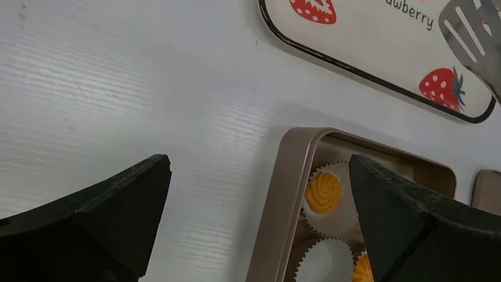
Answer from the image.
(1) As seen in the picture, which way should the gripper move horizontally to make room between itself and the strawberry-printed tray seen at (381, 34)?
Solution: left
(2) To get to the strawberry-printed tray seen at (381, 34), what vertical direction in the photo does the paper cup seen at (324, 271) need to move in?
Solution: up
(3) Which side should the gripper move toward to increase its distance from the paper cup?
Solution: left
